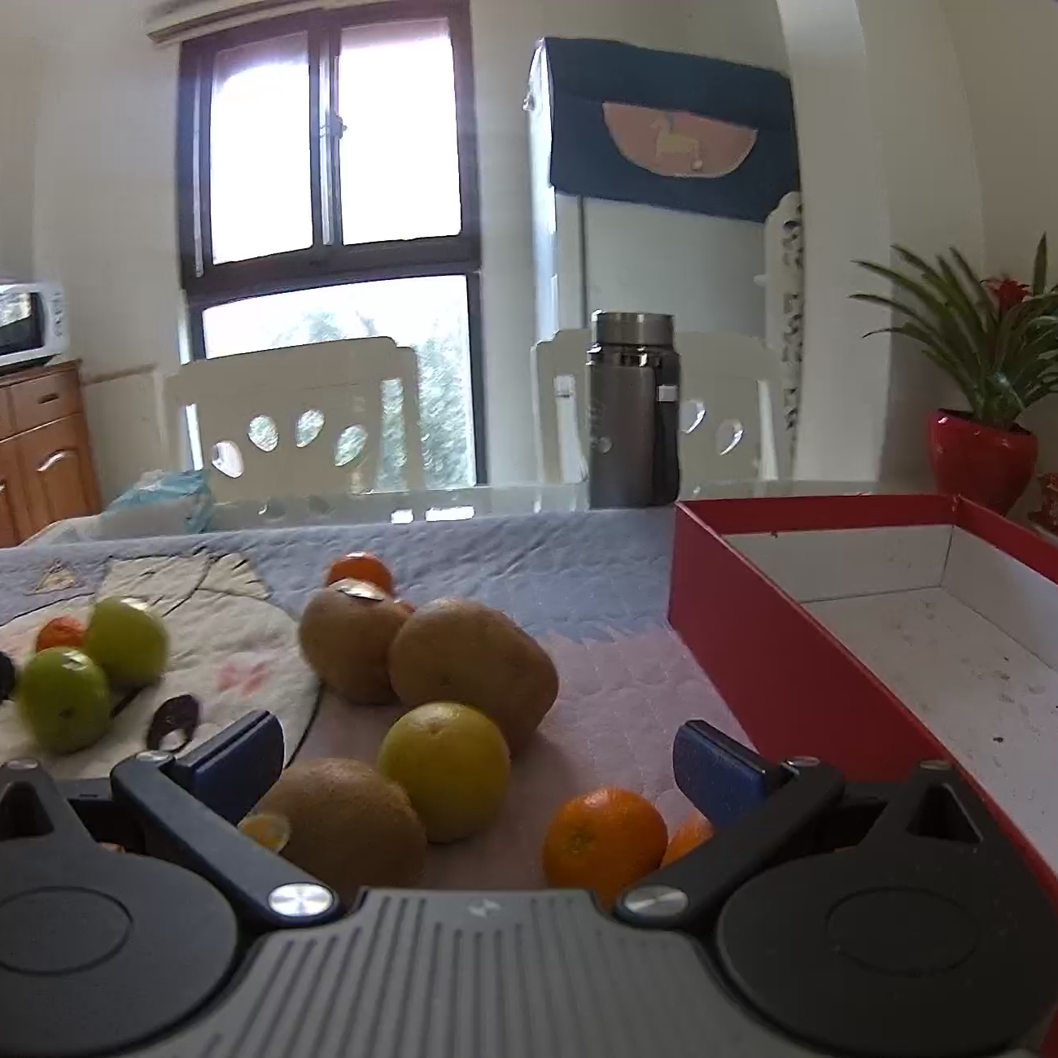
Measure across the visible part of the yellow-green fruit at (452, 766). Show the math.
True size ≈ 4.5 cm
Opposite edges: (412, 710), (491, 822)
Size in the image = √((491 − 412)² + (822 − 710)²) = 137 px
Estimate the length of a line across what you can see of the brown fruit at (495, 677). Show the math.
True size ≈ 6.5 cm
Opposite edges: (398, 635), (553, 703)
Size in the image = √((553 − 398)² + (703 − 635)²) = 169 px
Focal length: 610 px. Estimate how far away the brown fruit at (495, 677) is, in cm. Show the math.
Depth = focal length × true size ÷ size in the image = 610 × 6.5 ÷ 169 = 23.5 cm
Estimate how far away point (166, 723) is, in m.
0.247
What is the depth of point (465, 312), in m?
1.876
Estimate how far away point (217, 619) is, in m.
0.340
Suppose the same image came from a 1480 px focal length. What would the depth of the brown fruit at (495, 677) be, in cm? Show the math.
Depth = focal length × true size ÷ size in the image = 1480 × 6.5 ÷ 169 = 56.9 cm
